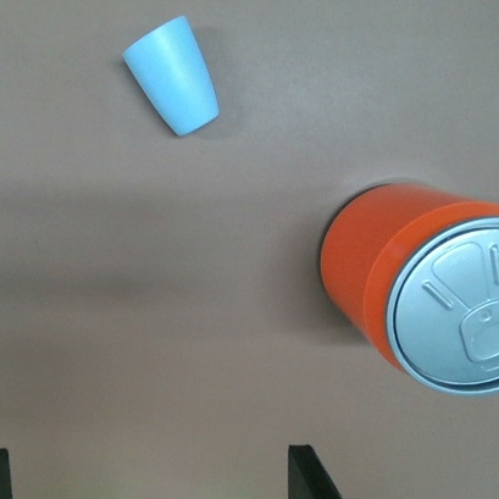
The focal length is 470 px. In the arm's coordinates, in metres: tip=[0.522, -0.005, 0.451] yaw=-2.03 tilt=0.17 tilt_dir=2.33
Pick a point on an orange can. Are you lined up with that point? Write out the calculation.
Orange can: pixel (450, 282)
Going straight down, the gripper lands at: (190, 229)
Offset right in the picture ≈ 0.227 m
Offset up in the picture ≈ -0.010 m
Picture right, in the arm's axes = (cos(yaw), sin(yaw)) = (cos(-2.03), sin(-2.03)) = (-0.443, -0.896)
Picture up, in the arm's axes = (-sin(yaw), cos(yaw)) = (0.896, -0.443)
Move = offset right × picture right + offset up × picture up = 0.227 × (-0.443, -0.896) + (-0.010) × (0.896, -0.443) = (-0.110, -0.199) m
Target = tip + move = (0.522, -0.005) + (-0.110, -0.199) = (0.412, -0.204) m
Distance to move = √((-0.110)² + (-0.199)²) = 0.227 m
Lined up (within 0.02 m)? 0.227 ≥ 0.02, so no
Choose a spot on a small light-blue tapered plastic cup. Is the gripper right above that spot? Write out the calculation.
Small light-blue tapered plastic cup: pixel (166, 62)
Going straight down, the gripper lands at: (190, 229)
Offset right in the picture ≈ -0.022 m
Offset up in the picture ≈ 0.185 m
Picture right, in the arm's axes = (cos(yaw), sin(yaw)) = (cos(-2.03), sin(-2.03)) = (-0.443, -0.896)
Picture up, in the arm's axes = (-sin(yaw), cos(yaw)) = (0.896, -0.443)
Move = offset right × picture right + offset up × picture up = -0.022 × (-0.443, -0.896) + 0.185 × (0.896, -0.443) = (0.176, -0.062) m
Target = tip + move = (0.522, -0.005) + (0.176, -0.062) = (0.698, -0.067) m
Distance to move = √(0.176² + (-0.062)²) = 0.187 m
Lined up (within 0.02 m)? 0.187 ≥ 0.02, so no
